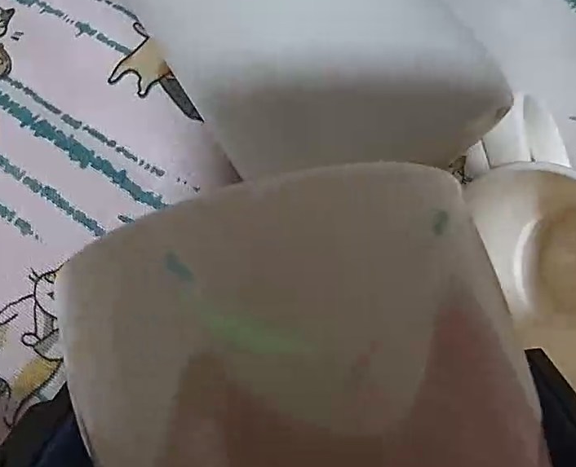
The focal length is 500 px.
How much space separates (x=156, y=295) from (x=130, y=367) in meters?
0.012

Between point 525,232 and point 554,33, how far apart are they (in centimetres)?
8.7

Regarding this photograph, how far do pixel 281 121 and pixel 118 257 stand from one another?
5.9 cm

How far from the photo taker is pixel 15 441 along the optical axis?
7.8 centimetres

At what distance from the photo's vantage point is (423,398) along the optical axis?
0.211 ft

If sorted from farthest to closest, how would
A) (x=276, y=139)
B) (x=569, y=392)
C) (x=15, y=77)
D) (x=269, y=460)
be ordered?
(x=15, y=77)
(x=276, y=139)
(x=569, y=392)
(x=269, y=460)

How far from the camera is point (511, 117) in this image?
144 mm

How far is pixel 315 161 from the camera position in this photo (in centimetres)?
11.7

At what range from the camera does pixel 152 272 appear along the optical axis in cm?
7.0

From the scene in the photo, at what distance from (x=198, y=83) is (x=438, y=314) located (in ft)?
0.320

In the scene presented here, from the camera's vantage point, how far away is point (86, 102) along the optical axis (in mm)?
153

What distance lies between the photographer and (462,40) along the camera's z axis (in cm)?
11.2

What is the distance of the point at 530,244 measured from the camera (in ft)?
0.672

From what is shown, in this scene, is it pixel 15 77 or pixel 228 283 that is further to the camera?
pixel 15 77

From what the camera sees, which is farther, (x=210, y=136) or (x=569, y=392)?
(x=210, y=136)

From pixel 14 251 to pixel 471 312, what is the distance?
0.385ft

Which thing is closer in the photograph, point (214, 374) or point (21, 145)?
point (214, 374)

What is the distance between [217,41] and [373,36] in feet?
0.135

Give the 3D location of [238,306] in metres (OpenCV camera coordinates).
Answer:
(-0.007, 0.010, 0.067)

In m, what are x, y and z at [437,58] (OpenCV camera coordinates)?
(0.034, -0.040, 0.106)

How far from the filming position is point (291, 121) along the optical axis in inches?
4.57

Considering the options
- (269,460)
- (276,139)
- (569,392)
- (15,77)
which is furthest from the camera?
(15,77)

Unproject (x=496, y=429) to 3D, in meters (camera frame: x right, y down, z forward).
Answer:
(0.031, 0.030, 0.066)
